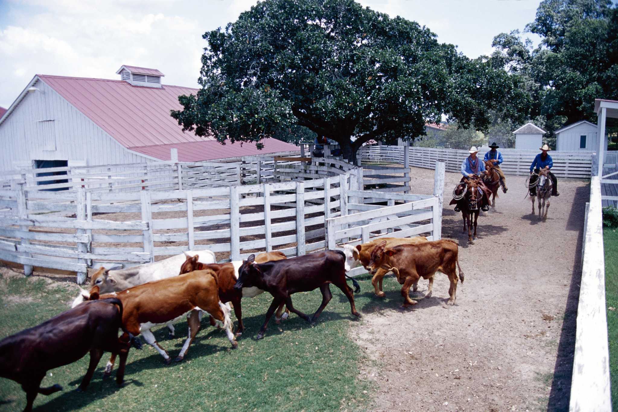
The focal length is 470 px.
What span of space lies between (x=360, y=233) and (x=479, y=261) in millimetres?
2938

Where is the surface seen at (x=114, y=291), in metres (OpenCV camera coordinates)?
(-2.72, 1.19, 6.62)

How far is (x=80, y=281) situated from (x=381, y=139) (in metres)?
11.1

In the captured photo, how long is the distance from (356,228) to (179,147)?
757 inches

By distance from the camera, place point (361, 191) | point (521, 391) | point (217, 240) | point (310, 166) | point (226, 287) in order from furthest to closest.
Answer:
point (310, 166), point (217, 240), point (361, 191), point (226, 287), point (521, 391)

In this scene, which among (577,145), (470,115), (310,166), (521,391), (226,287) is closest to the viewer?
(521,391)

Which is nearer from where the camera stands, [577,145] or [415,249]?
[415,249]

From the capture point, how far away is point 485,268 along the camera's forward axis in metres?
9.49

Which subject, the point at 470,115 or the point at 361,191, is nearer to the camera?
the point at 361,191

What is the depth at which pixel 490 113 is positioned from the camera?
39125 millimetres

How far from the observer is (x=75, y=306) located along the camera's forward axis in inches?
221

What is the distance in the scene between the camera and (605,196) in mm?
14156

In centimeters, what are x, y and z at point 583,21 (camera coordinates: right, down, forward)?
(1359, -913, 2344)

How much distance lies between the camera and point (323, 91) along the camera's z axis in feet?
43.3

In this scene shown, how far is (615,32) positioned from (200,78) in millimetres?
10642

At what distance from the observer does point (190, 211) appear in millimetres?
8602

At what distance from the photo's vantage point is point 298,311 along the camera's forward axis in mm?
6828

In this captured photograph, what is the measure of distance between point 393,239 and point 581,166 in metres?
22.1

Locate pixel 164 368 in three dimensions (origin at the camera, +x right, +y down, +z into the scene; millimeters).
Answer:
(-1729, 1941, 5648)

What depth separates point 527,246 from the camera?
441 inches

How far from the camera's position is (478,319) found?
22.7 feet

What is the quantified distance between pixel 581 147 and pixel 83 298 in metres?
33.1

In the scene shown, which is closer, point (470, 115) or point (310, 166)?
point (470, 115)
